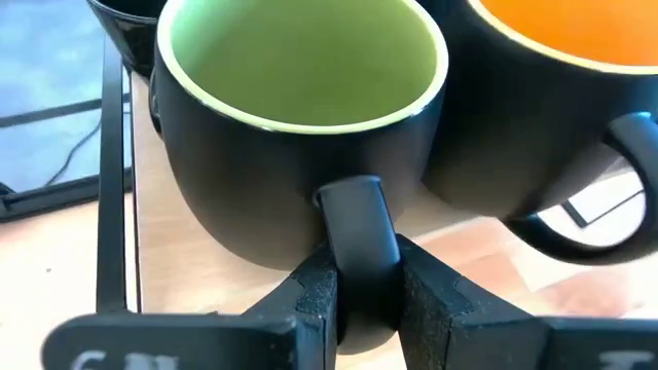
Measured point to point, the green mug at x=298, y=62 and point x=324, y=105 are 2.1 centimetres apart.
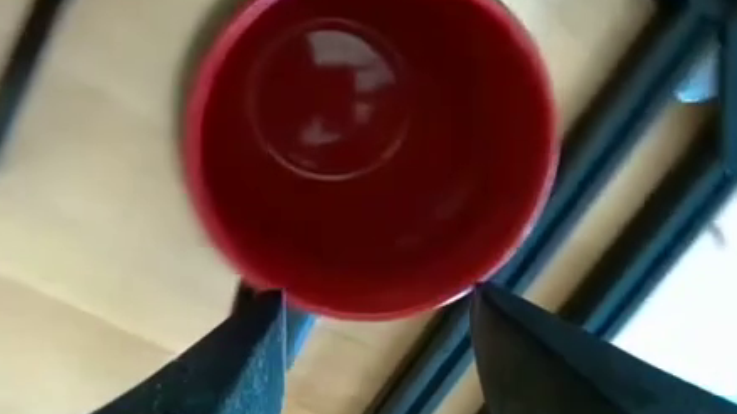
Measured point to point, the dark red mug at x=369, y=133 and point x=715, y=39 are 14.1 centimetres apart.
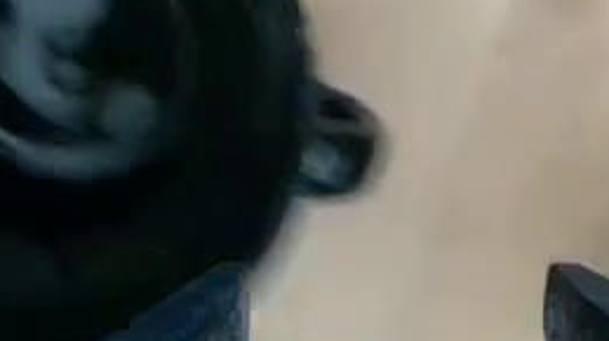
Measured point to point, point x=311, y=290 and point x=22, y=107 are 10.4 centimetres apart.
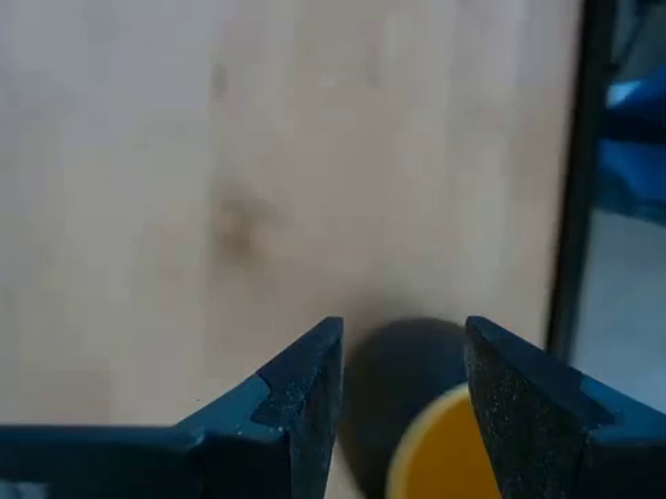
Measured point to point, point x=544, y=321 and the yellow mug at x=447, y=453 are 17.6 centimetres apart.
